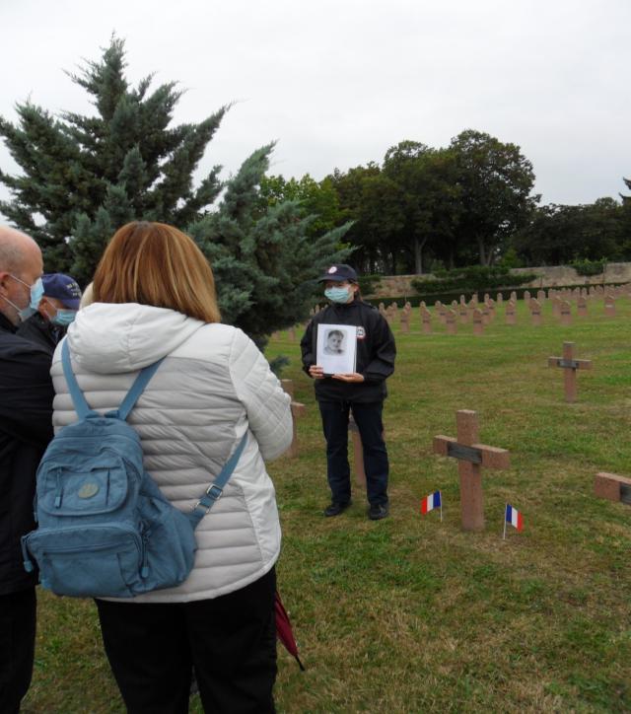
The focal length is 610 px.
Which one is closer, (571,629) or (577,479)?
(571,629)

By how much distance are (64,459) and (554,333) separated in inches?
653

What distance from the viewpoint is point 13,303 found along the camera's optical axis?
85.4 inches

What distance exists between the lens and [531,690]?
2.62 m

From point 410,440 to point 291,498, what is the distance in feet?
7.00

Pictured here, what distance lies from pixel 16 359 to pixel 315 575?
259 cm

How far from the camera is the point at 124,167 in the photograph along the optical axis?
7.79m

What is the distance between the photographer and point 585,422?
7.24 m

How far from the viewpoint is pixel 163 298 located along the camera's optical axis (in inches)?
69.1

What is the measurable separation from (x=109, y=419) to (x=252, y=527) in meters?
0.52

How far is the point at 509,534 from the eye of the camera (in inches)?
169

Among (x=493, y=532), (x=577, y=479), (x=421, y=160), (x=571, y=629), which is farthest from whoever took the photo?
(x=421, y=160)

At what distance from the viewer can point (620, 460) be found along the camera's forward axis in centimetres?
570

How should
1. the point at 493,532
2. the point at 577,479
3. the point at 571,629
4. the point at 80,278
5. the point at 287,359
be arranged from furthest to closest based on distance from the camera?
the point at 287,359 > the point at 80,278 > the point at 577,479 > the point at 493,532 > the point at 571,629

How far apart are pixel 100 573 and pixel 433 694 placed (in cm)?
175

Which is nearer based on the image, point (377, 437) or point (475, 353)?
point (377, 437)

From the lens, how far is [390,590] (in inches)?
141

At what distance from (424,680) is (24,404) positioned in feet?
6.83

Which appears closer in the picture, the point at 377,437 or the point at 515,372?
the point at 377,437

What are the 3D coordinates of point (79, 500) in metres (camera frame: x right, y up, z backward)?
(-0.60, -0.37, -1.56)

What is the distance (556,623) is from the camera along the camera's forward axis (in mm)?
3123

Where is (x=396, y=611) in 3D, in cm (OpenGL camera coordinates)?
(44, -139, -332)

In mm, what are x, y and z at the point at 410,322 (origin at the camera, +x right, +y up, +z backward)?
(3746, 1339, -24031)
